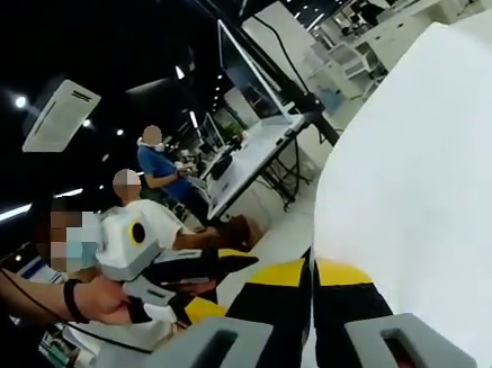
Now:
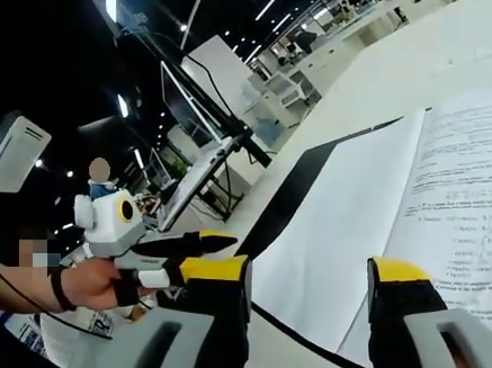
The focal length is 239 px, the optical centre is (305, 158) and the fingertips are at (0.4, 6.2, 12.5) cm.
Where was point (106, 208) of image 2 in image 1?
[115, 233]
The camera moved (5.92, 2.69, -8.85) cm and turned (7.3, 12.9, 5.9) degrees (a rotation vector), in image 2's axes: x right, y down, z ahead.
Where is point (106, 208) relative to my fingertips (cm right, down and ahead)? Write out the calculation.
In image 1: (115, 233)
Lens distortion: large, but it mostly cancels out here
With the camera's turn undone = (115, 233) rotated by (-7.3, -12.9, -5.9) degrees = (2, 323)
Shift in y = 323 - 208 = 115 px
Pixels from centre = 323 - 158 = 165 px
Depth = (focal length * move down - pixels from centre * move ahead) / shift = (239 * 2.69 - 165 * (-8.85)) / 115 = (642.91 - (-1460.25)) / 115 = 2103.16 / 115 = 18.3 cm
Right of the camera ≈ -21.1 cm
Down from the camera ≈ 5.3 cm
From the fingertips = (right, down, depth) - fingertips = (-21.1, 5.3, 18.3) - (0.4, 6.2, 12.5) = (-21.5, -0.9, 5.8) cm
Would closing now pinch that exact spot? no
